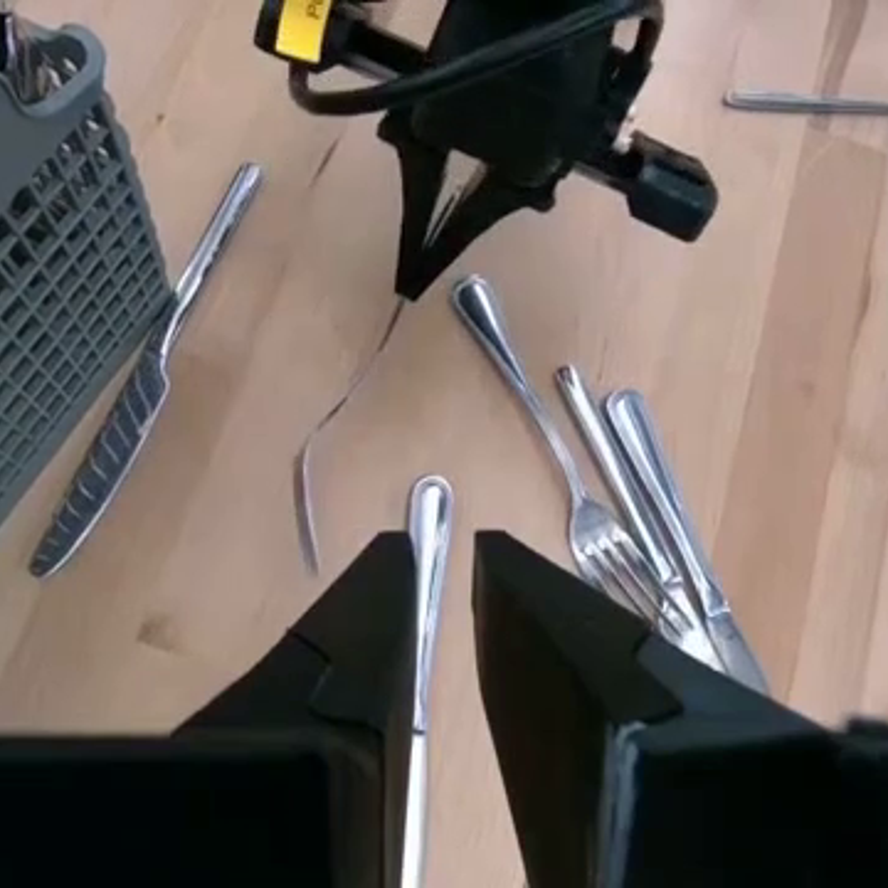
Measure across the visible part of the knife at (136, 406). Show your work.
Physical size ≈ 21.7 cm
Edge pixels: (48, 573), (260, 174)
Apparent size = √((260 − 48)² + (573 − 174)²) = 452 px
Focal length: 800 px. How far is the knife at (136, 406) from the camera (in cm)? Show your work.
Depth = focal length × physical size ÷ apparent size = 800 × 21.7 ÷ 452 = 38.4 cm
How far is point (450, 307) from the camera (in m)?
0.396
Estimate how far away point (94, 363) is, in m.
0.344
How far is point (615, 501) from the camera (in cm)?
37.5
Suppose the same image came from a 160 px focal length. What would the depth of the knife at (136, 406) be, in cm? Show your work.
Depth = focal length × physical size ÷ apparent size = 160 × 21.7 ÷ 452 = 7.7 cm
